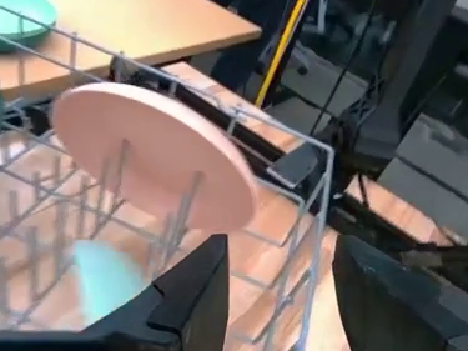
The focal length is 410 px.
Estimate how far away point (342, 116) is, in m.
0.53
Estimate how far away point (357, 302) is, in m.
0.09
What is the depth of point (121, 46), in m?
0.83
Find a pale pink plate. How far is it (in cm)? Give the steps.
Location: (107, 113)
Edge pixels: (65, 92), (252, 217)
Span in the image = sqrt((252 - 65)^2 + (217 - 92)^2) = 225 px
Actual span: about 17.4 cm
Distance = focal length * actual span / span in the image = 410 * 17.4 / 225 = 31.7 cm
